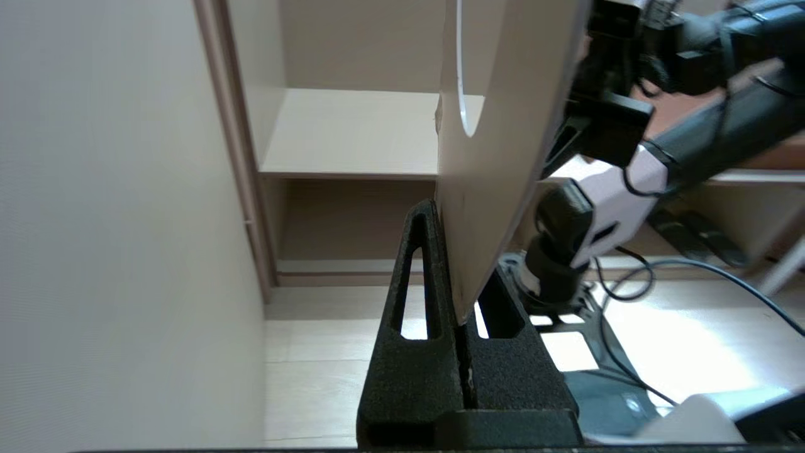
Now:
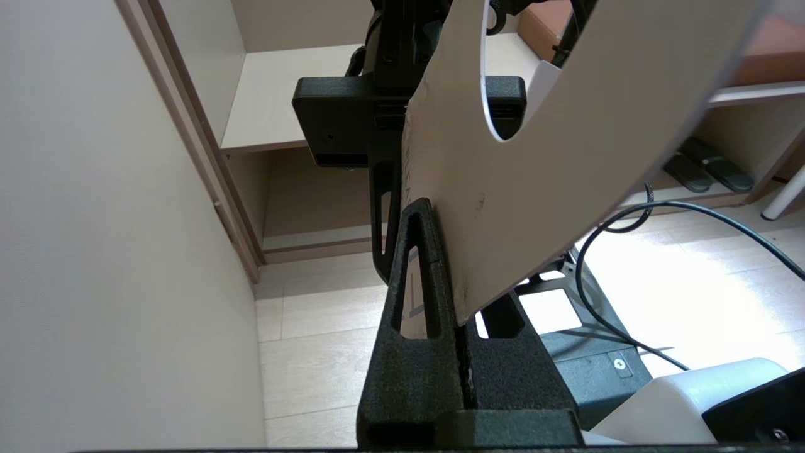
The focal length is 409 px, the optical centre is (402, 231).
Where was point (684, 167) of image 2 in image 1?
[683, 238]
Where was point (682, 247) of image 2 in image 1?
[679, 313]
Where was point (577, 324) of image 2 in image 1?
[594, 366]
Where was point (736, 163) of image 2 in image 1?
[732, 239]
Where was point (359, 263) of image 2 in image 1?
[368, 295]
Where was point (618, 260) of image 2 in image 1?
[618, 319]
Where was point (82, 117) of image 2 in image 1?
[167, 129]
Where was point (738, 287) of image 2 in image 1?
[732, 358]
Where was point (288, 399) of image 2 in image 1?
[288, 422]
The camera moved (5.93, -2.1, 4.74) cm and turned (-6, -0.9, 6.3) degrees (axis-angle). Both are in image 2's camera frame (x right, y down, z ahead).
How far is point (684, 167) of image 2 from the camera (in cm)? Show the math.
Match in image 1: (683, 238)
Lens distortion: small
Without the rotation = (683, 238) rotated by (6, 0.9, -6.3) degrees = (691, 163)
Parallax in x = 691 - 684 = 7 px, too small to triangulate
Depth by eye: about 122.8 cm
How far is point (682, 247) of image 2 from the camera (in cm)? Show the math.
Match in image 1: (679, 313)
Lens distortion: small
Without the rotation = (679, 313) rotated by (6, 0.9, -6.3) degrees = (690, 239)
Parallax in x = 690 - 682 = 8 px, too small to triangulate
Depth by eye: about 116.3 cm
